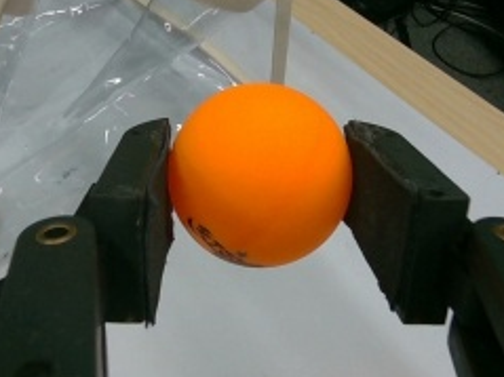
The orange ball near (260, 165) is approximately 32 mm in width.
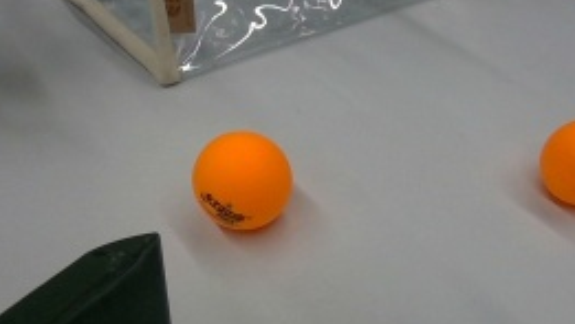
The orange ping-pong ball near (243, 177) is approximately 38 mm in width.
